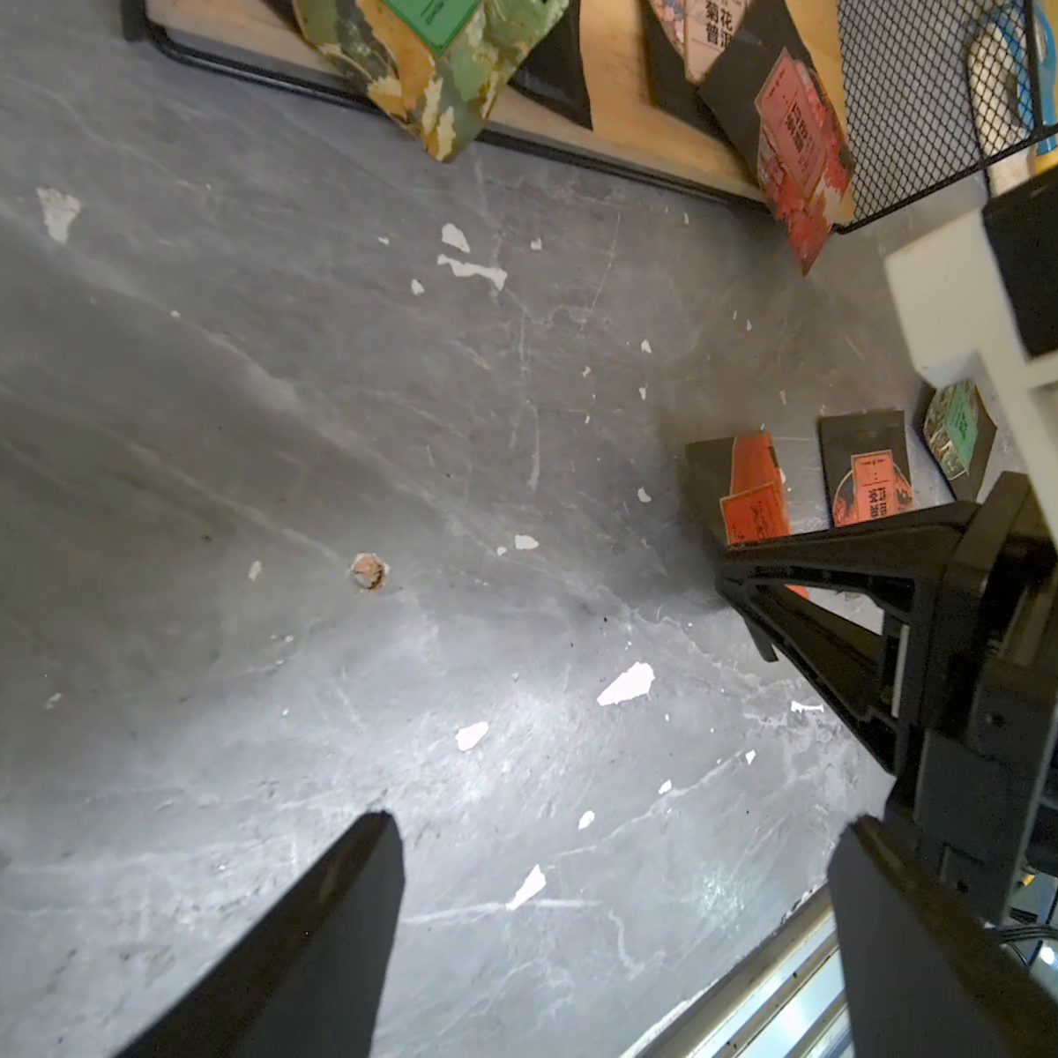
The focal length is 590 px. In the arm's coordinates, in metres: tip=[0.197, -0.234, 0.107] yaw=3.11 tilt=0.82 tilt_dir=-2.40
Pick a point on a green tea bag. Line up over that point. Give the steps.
Green tea bag: pixel (436, 82)
Where the gripper would land: (404, 715)
Error right in the picture ≈ -0.004 m
Error up in the picture ≈ 0.164 m
Picture right, in the arm's axes = (cos(yaw), sin(yaw)) = (cos(3.11), sin(3.11)) = (-1.000, 0.032)
Picture up, in the arm's axes = (-sin(yaw), cos(yaw)) = (-0.032, -1.000)
Move = error right × picture right + error up × picture up = -0.004 × (-1.000, 0.032) + 0.164 × (-0.032, -1.000) = (-0.001, -0.164) m
Target = tip + move = (0.197, -0.234) + (-0.001, -0.164) = (0.196, -0.398) m
Length of the move = √((-0.001)² + (-0.164)²) = 0.164 m
Lined up to begin with (within 0.02 m)? 0.164 ≥ 0.02, so no
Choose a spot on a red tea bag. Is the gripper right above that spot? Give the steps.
Red tea bag: pixel (754, 500)
Where the gripper would land: (404, 715)
Error right in the picture ≈ 0.143 m
Error up in the picture ≈ 0.066 m
Picture right, in the arm's axes = (cos(yaw), sin(yaw)) = (cos(3.11), sin(3.11)) = (-1.000, 0.032)
Picture up, in the arm's axes = (-sin(yaw), cos(yaw)) = (-0.032, -1.000)
Move = error right × picture right + error up × picture up = 0.143 × (-1.000, 0.032) + 0.066 × (-0.032, -1.000) = (-0.145, -0.061) m
Target = tip + move = (0.197, -0.234) + (-0.145, -0.061) = (0.052, -0.295) m
Length of the move = √((-0.145)² + (-0.061)²) = 0.157 m
Lined up (within 0.02 m)? 0.157 ≥ 0.02, so no
